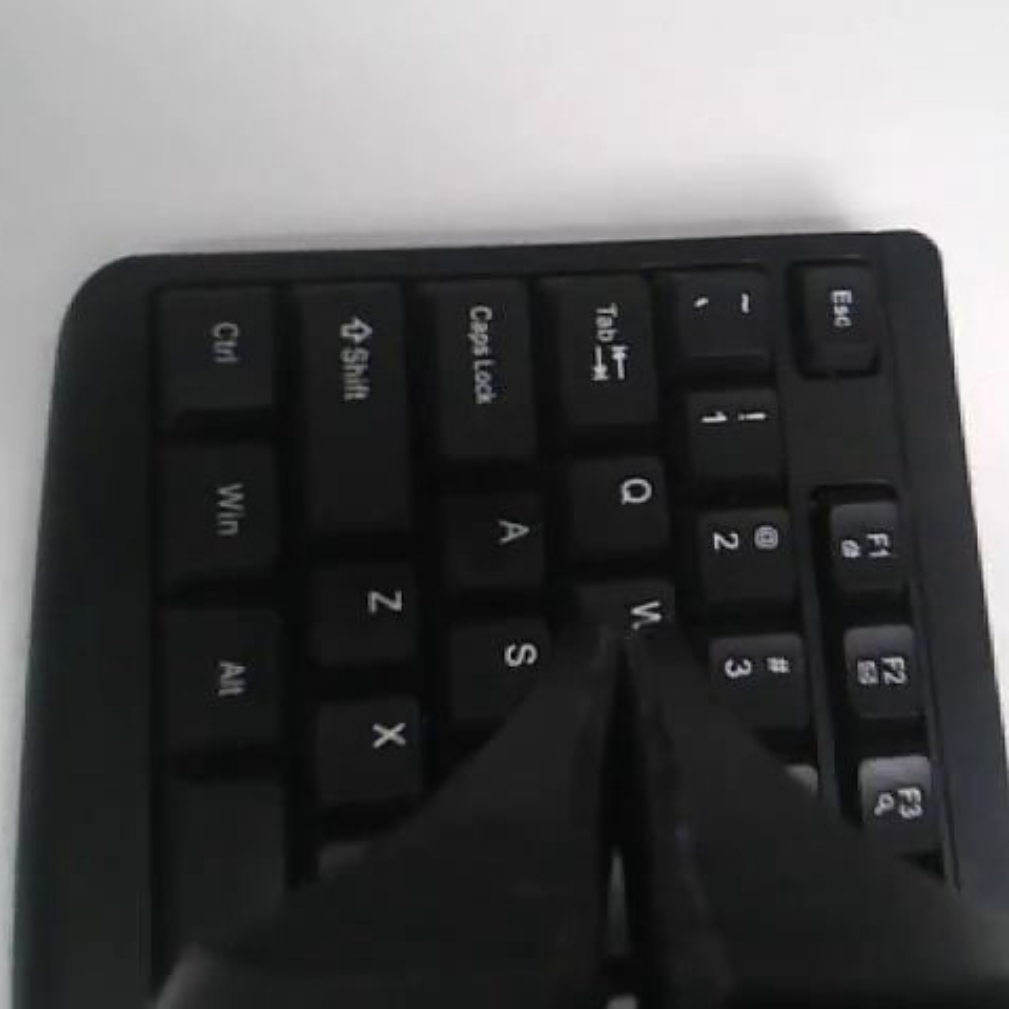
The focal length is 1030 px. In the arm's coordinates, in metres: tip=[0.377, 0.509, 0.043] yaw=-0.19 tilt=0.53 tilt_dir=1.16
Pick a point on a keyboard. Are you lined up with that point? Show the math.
Keyboard: at (347, 474)
Going straight down, the gripper lands at: (569, 716)
Gap right in the image ≈ -0.035 m
Gap up in the image ≈ 0.036 m
Image right, in the arm's axes = (cos(yaw), sin(yaw)) = (cos(-0.19), sin(-0.19)) = (0.982, -0.189)
Image up, in the arm's axes = (-sin(yaw), cos(yaw)) = (0.189, 0.982)
Move = gap right × image right + gap up × image up = -0.035 × (0.982, -0.189) + 0.036 × (0.189, 0.982) = (-0.028, 0.042) m
New position = tip + move = (0.377, 0.509) + (-0.028, 0.042) = (0.349, 0.551) m
Distance to move = √((-0.028)² + 0.042²) = 0.050 m
Lined up (within 0.02 m)? 0.050 ≥ 0.02, so no
